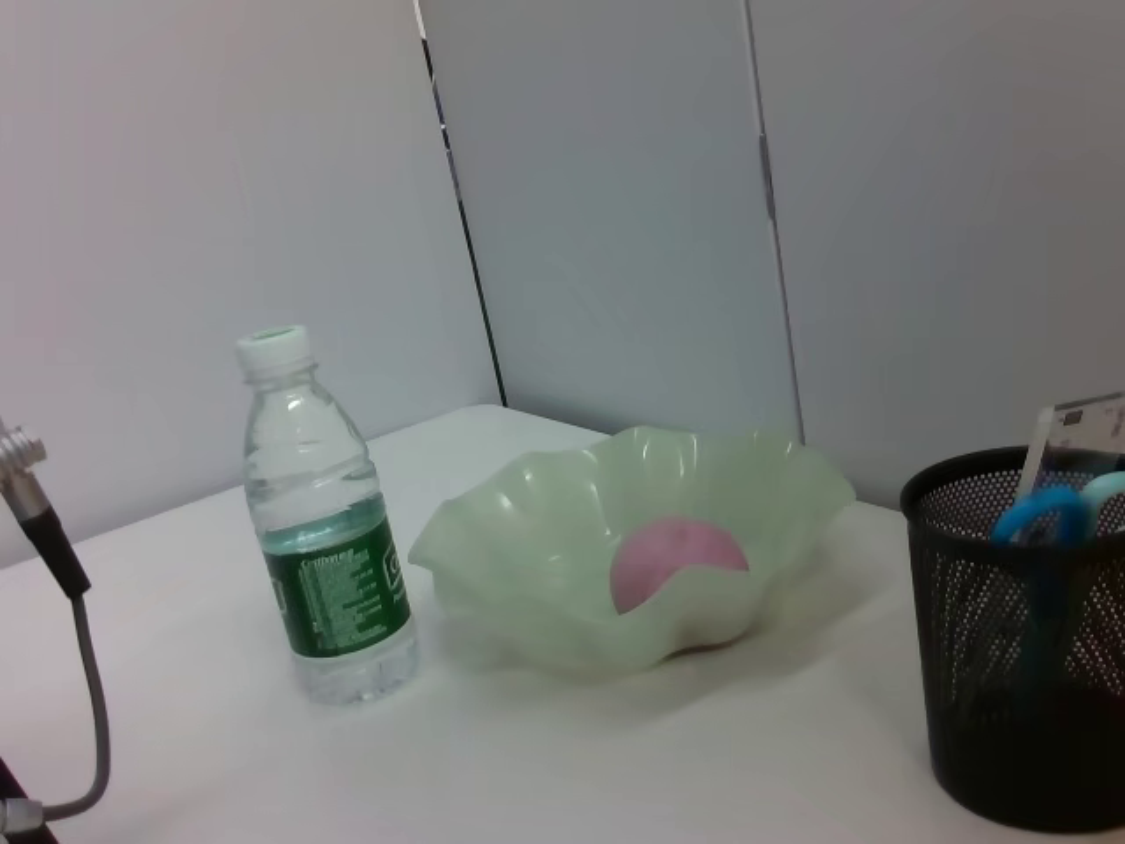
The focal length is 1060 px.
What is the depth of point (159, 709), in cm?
53.8
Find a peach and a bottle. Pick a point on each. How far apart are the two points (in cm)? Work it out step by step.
Peach: at (679, 560), depth: about 47.6 cm
Bottle: at (326, 521), depth: about 48.1 cm
Offset across the image: about 16.0 cm
Depth offset = 48.1 - 47.6 = 0.5 cm
Distance = sqrt(offset across the image^2 + depth offset^2) = sqrt(16.0^2 + 0.5^2) = 16.0 cm
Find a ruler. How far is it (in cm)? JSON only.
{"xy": [1078, 431], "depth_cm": 30.2}
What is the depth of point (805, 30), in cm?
55.2
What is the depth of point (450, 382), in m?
0.968
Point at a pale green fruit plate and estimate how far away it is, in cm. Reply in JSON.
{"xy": [528, 544], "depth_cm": 58.9}
